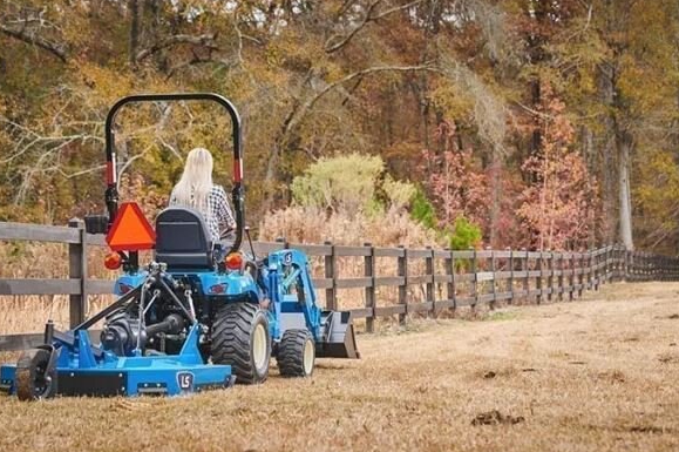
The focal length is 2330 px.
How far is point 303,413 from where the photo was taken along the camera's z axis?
11.7 meters

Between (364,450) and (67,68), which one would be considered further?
(67,68)

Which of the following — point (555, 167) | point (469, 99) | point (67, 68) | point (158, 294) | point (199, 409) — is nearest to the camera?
point (199, 409)

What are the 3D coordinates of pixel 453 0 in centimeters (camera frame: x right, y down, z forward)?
(322, -638, 6607)

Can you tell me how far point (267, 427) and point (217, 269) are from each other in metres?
4.53

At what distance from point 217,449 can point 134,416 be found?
2.29 meters

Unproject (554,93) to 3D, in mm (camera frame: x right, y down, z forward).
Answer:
(7055, -4357, 76688)

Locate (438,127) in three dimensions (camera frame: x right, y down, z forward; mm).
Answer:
(3315, -3315, 78502)

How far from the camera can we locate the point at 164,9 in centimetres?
5188

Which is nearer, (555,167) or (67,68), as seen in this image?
(67,68)

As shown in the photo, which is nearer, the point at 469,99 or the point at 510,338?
the point at 510,338

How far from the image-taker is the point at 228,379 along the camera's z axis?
14.4 meters

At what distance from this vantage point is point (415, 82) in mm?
77941

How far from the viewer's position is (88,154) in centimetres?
5038

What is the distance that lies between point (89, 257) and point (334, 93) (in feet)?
121

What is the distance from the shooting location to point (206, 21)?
167 ft

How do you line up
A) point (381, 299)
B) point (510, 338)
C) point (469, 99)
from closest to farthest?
point (510, 338) < point (381, 299) < point (469, 99)

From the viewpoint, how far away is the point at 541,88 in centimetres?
7388

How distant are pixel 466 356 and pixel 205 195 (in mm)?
4545

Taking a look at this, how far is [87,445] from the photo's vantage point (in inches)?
388

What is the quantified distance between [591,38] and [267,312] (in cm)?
5786

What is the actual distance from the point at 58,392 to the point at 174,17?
39.5 m

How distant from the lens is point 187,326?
14765 mm
